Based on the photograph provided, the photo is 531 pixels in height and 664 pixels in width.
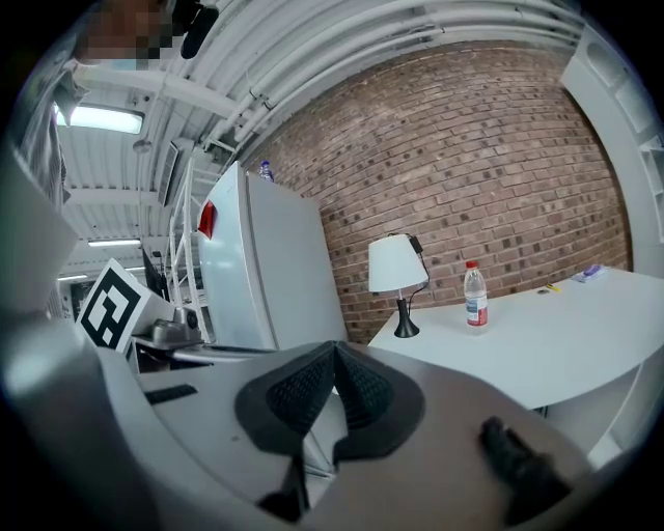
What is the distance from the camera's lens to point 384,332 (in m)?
0.61

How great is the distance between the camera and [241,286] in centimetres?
48.7

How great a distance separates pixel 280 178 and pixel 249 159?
739 millimetres

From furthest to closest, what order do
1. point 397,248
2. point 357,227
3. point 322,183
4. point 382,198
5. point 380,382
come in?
point 322,183, point 357,227, point 382,198, point 397,248, point 380,382

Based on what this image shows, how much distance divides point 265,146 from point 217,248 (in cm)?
140.6

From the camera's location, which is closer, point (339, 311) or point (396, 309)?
point (396, 309)

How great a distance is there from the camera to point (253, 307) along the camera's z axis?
0.46 meters

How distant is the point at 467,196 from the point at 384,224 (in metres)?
0.47

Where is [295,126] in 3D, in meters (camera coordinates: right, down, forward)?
(-0.365, -1.239, 1.116)

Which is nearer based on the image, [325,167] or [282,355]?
[282,355]

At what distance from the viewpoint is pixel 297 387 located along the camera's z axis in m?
0.07

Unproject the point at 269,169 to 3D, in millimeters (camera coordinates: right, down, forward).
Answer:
(-366, -519, 749)

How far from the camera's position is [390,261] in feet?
1.60

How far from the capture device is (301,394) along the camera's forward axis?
6.7 centimetres

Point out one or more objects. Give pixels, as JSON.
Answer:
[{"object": "desk", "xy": [540, 348]}]

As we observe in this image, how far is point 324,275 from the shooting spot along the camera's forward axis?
87.0 centimetres

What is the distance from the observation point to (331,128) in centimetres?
94.9

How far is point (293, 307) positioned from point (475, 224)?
942 millimetres
